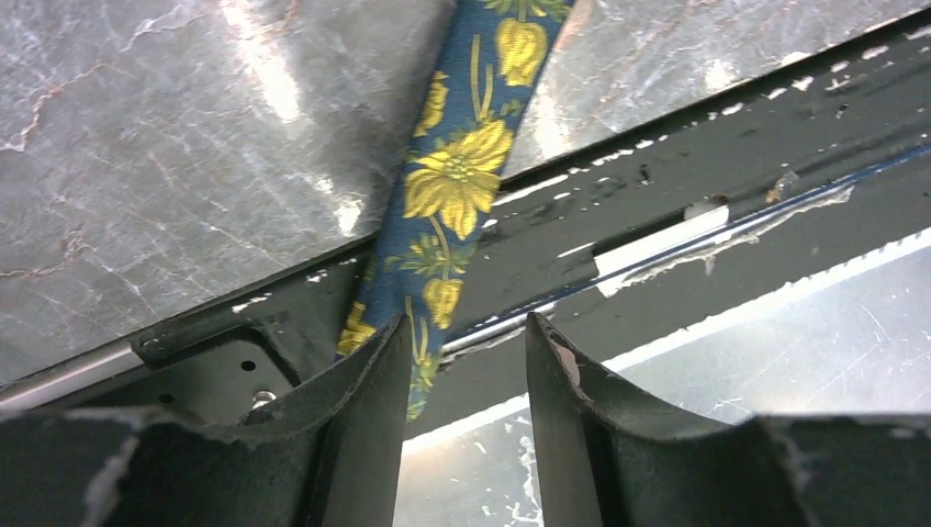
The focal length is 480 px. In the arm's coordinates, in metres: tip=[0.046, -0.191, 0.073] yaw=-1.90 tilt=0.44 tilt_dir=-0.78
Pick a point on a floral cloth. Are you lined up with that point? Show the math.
Floral cloth: pixel (502, 30)
Where the gripper would land: (444, 259)
Error right in the image ≈ 0.021 m
Error up in the image ≈ 0.081 m
Image right, in the arm's axes = (cos(yaw), sin(yaw)) = (cos(-1.90), sin(-1.90)) = (-0.323, -0.946)
Image up, in the arm's axes = (-sin(yaw), cos(yaw)) = (0.946, -0.323)
Move = error right × image right + error up × image up = 0.021 × (-0.323, -0.946) + 0.081 × (0.946, -0.323) = (0.070, -0.046) m
Target = tip + move = (0.046, -0.191) + (0.070, -0.046) = (0.116, -0.237) m
Distance to move = √(0.070² + (-0.046)²) = 0.084 m
Lined up (within 0.02 m)? 0.084 ≥ 0.02, so no
